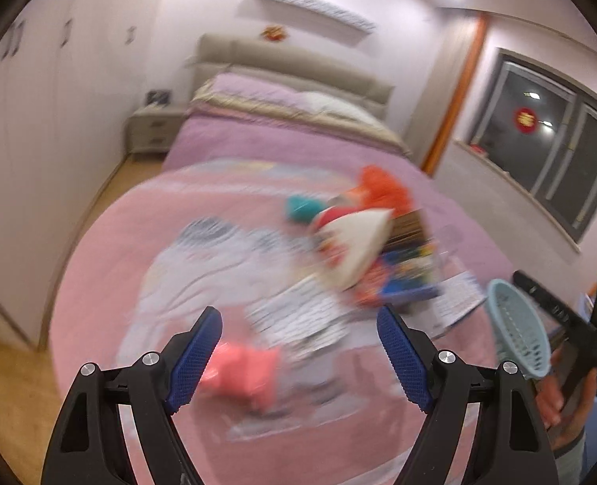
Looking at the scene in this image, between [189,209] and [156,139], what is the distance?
1.861 metres

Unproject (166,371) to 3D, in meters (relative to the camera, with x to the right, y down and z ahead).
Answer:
(-0.044, 0.042, 0.063)

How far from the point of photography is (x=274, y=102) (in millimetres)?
1418

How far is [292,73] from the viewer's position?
1.729 m

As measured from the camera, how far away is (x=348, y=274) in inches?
9.74

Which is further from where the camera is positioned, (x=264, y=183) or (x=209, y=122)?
(x=209, y=122)

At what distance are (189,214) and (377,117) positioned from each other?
98.36 inches

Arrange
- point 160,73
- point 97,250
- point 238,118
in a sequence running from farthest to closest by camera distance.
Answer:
point 160,73 > point 238,118 > point 97,250

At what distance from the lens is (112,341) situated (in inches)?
5.78

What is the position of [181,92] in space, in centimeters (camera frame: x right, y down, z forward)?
(-107.6, -138.5, 172.7)

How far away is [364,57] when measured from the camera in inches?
74.25

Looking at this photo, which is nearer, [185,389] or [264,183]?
[185,389]

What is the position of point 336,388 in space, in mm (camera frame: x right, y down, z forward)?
(32, 124, 178)

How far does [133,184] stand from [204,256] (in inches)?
65.37

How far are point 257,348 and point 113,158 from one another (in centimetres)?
197.7

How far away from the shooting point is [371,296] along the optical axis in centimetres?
23.9

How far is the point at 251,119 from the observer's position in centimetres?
135.1

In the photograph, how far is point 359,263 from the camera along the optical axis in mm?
246

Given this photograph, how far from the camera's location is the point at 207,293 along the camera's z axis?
0.213 metres

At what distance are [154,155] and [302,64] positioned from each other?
1.524 m

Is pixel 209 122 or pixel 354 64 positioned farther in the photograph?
pixel 354 64

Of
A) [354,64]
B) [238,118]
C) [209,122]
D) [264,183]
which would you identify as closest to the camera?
[264,183]

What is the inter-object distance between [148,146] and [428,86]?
292.4cm
